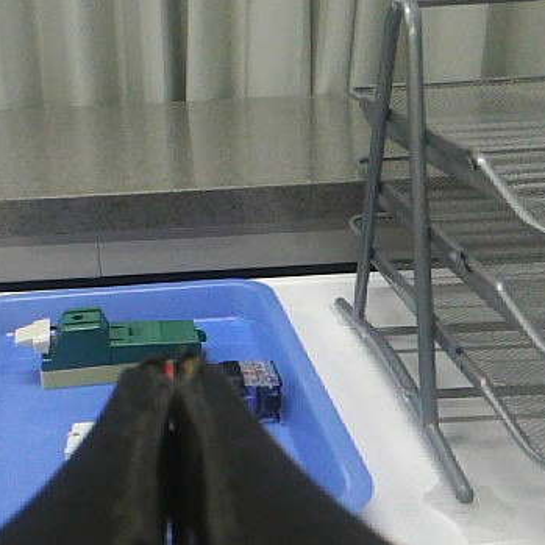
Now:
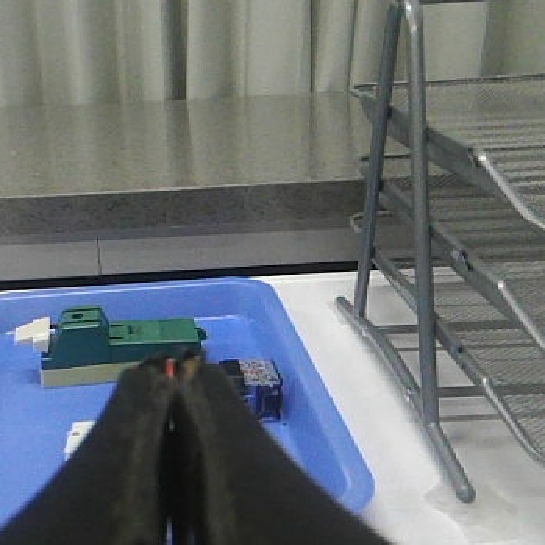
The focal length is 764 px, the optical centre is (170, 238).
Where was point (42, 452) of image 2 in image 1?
[43, 452]
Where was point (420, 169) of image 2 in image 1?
[419, 171]
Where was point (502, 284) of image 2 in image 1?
[500, 286]
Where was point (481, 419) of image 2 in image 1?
[480, 420]
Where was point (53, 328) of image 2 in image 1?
[54, 330]
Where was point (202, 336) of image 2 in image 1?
[202, 337]
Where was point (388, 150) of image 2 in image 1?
[387, 152]
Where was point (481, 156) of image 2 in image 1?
[480, 159]
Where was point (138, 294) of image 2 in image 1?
[138, 295]
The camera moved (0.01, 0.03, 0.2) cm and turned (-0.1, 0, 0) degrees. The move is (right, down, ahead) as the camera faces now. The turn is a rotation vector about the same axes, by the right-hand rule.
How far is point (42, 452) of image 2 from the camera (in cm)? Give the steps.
In image 1: (43, 452)
Lens distortion: small
With the camera's turn undone = (43, 452) rotated by (0.1, 0, 0) degrees = (43, 451)
Shift in x = 43 - 42 = 1 px, too small to triangulate
Depth by eye ≈ 48.9 cm
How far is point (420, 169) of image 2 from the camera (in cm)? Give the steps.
In image 1: (419, 171)
Lens distortion: small
With the camera's turn undone = (419, 171) rotated by (0.1, 0, 0) degrees = (419, 170)
Shift in x = 419 - 420 = -1 px, too small to triangulate
Depth by eye ≈ 46.1 cm
